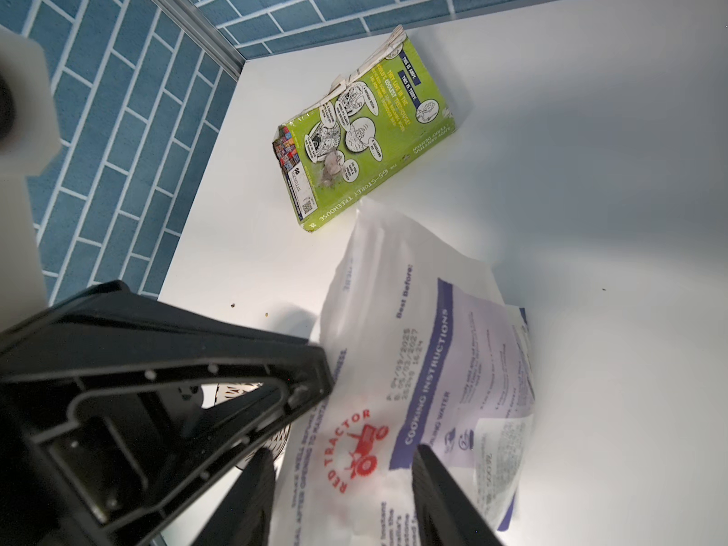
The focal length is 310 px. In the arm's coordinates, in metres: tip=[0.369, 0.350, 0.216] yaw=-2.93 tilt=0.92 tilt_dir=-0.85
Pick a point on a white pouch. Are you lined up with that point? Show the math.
White pouch: at (426, 347)
Where the gripper would land if it went straight down: (354, 452)
Offset right in the image ≈ 0.024 m
Offset up in the image ≈ 0.032 m
Image right, in the arm's axes = (cos(yaw), sin(yaw)) = (cos(-2.93), sin(-2.93)) = (-0.978, -0.210)
Image up, in the arm's axes = (-sin(yaw), cos(yaw)) = (0.210, -0.978)
Move = offset right × image right + offset up × image up = 0.024 × (-0.978, -0.210) + 0.032 × (0.210, -0.978) = (-0.017, -0.036) m
Target = tip + move = (0.369, 0.350) + (-0.017, -0.036) = (0.352, 0.314) m
Length of the move = √((-0.017)² + (-0.036)²) = 0.040 m
Lined up (within 0.02 m)? 0.040 ≥ 0.02, so no
